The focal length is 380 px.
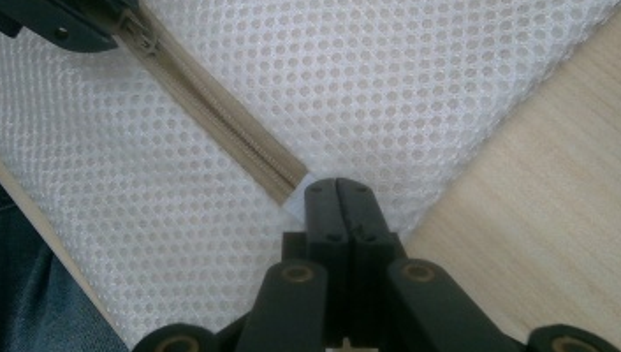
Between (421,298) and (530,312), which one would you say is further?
(530,312)

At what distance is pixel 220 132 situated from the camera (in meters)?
0.119

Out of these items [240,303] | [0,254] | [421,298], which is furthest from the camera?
[0,254]

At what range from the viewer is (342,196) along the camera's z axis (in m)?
0.087

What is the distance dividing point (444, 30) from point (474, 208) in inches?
2.02

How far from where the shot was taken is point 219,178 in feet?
0.386

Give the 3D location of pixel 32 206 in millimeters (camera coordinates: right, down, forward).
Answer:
(-98, 11, 131)

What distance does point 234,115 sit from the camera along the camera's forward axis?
119 millimetres

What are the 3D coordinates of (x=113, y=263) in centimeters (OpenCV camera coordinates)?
(-6.3, 2.8, 12.0)

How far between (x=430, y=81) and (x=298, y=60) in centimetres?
3.9

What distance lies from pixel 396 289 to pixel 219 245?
6.8 centimetres

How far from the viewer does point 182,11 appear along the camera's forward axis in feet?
0.410

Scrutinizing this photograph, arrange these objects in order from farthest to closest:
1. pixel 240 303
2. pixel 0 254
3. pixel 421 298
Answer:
pixel 0 254, pixel 240 303, pixel 421 298

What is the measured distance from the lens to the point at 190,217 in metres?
0.119

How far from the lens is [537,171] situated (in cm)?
10.5

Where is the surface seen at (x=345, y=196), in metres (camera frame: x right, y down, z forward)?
(0.008, 0.005, 0.087)

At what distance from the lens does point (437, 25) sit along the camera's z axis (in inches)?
4.40

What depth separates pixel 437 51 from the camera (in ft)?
0.365

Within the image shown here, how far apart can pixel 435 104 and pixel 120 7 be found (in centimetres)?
9.0

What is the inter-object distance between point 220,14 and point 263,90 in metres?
0.029

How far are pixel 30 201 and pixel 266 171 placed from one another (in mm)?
87

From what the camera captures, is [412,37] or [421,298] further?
[412,37]
